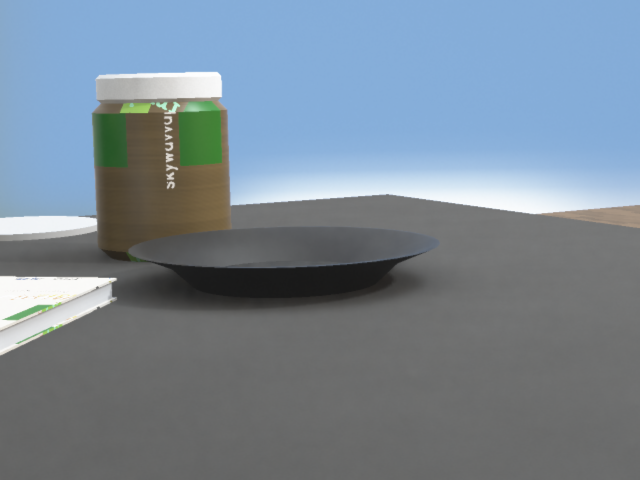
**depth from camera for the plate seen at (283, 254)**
60.3 cm.

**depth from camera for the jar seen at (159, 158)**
62.0 cm.

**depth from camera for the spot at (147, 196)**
62.3 cm.

